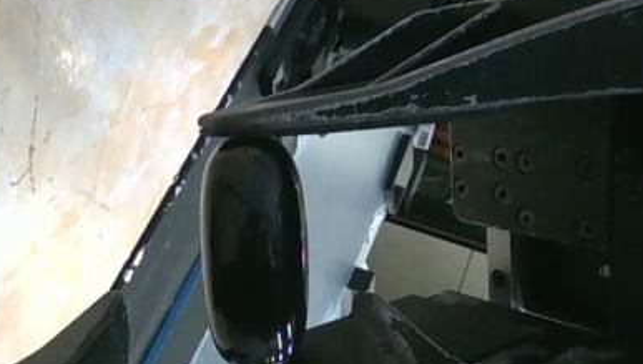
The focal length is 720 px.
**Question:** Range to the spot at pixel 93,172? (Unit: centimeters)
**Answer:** ~25 cm.

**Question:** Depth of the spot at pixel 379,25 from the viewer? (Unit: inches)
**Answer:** ~17 in.

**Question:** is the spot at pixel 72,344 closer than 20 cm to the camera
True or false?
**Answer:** True.

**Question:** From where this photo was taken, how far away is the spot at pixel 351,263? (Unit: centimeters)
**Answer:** ~83 cm.

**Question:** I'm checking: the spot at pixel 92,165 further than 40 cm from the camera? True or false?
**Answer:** False.

